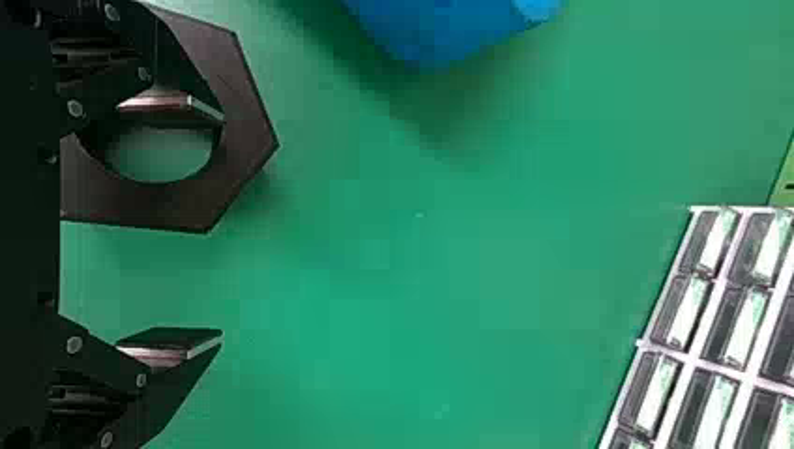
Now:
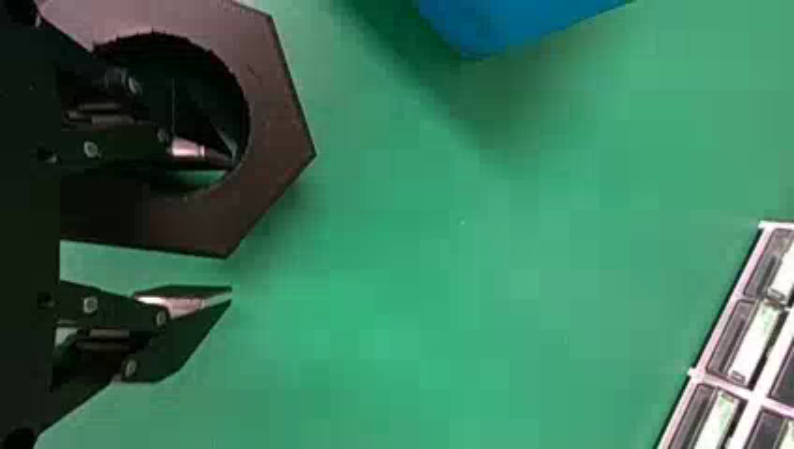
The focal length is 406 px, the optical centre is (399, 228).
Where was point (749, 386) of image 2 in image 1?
[685, 349]
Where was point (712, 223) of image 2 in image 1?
[647, 209]
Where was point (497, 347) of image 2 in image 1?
[456, 323]
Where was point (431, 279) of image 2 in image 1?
[392, 263]
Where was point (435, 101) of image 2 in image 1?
[387, 107]
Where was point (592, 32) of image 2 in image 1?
[524, 44]
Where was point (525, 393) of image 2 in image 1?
[485, 366]
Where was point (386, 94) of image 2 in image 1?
[343, 102]
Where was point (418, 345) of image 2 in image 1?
[383, 323]
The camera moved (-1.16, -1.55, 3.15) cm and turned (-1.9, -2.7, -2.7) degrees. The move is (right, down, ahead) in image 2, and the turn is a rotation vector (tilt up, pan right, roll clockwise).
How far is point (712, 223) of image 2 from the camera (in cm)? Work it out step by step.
Same point in image 1: (647, 209)
Lens distortion: small
Without the rotation = (647, 209) rotated by (1.9, 2.7, 2.7) degrees = (675, 207)
Disparity in x = 675 − 712 = -37 px
Pixels from centre = 675 − 399 = 276 px
Depth = (focal length × move right − pixels from centre × move ahead) / disparity = (406 × (-1.16) − 276 × 3.15) / (-37) = (-470.96 − 869.4) / (-37) = -1340.36 / (-37) = 36.2 cm
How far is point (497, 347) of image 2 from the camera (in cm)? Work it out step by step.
Same point in image 1: (456, 323)
Lens distortion: small
Without the rotation = (456, 323) rotated by (1.9, 2.7, 2.7) degrees = (471, 313)
Disparity in y = 313 − 347 = -34 px
Pixels from centre = 313 − 228 = 85 px
Depth = (focal length × move down − pixels from centre × move ahead) / disparity = (406 × (-1.55) − 85 × 3.15) / (-34) = (-629.3 − 267.75) / (-34) = -897.05 / (-34) = 26.4 cm
